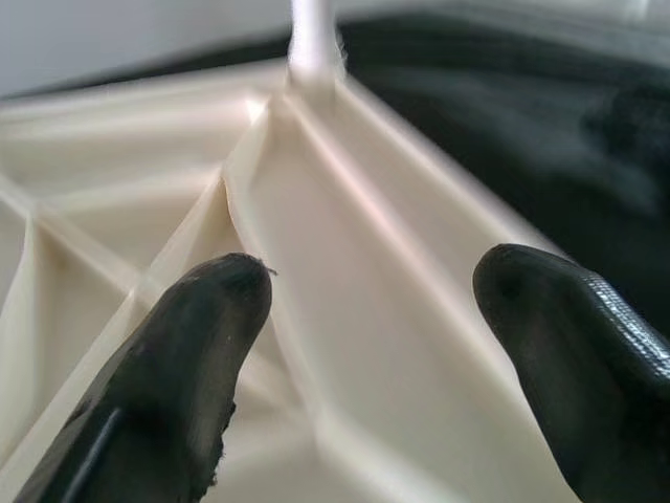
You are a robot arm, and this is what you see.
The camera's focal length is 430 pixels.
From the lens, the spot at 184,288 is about 0.073 metres away.
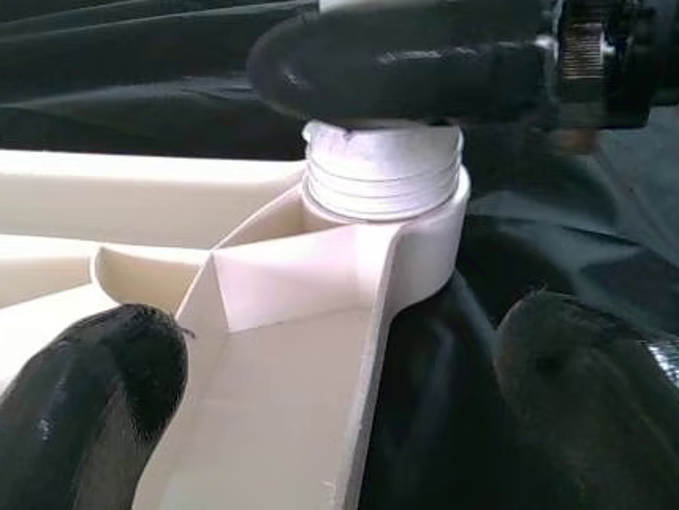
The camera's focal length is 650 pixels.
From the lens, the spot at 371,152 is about 0.193 metres away.
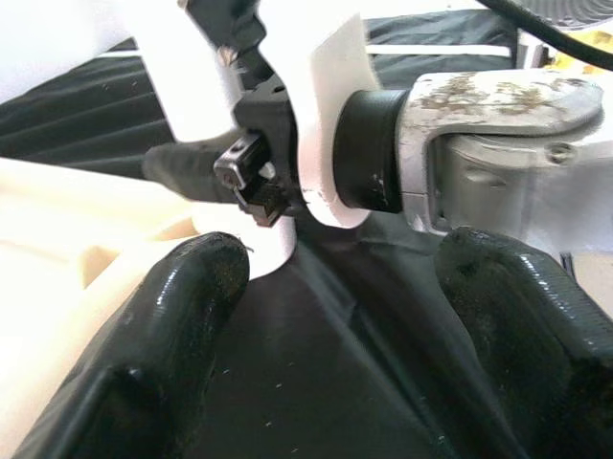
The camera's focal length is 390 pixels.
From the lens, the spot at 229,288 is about 0.086 metres away.
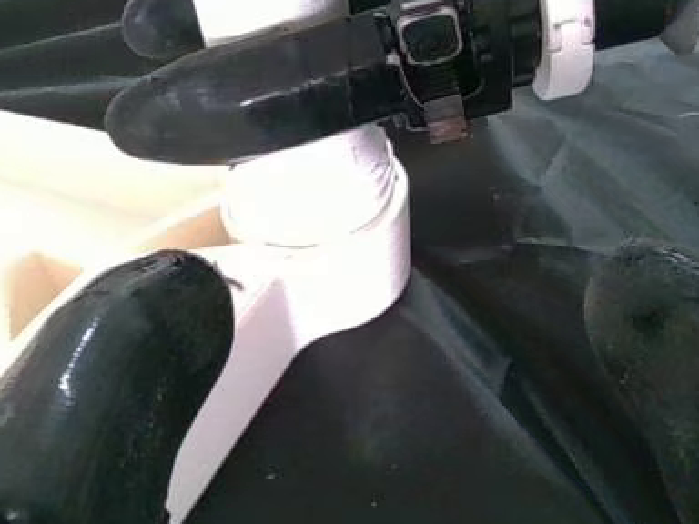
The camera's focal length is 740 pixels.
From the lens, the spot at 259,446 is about 0.214 metres away.
